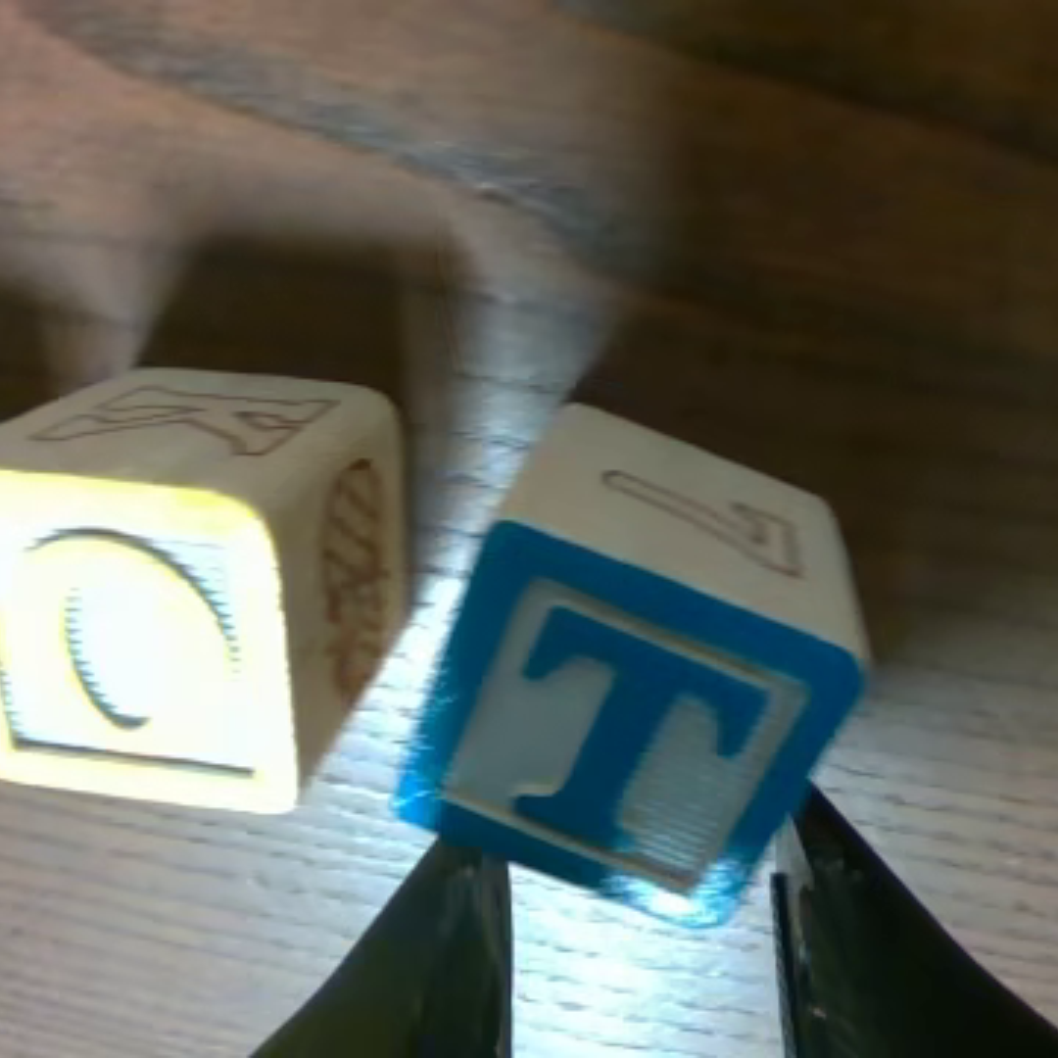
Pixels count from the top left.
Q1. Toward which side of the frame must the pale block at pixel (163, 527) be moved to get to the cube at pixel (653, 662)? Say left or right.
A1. right

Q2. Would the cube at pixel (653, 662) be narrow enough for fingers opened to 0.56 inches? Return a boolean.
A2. false

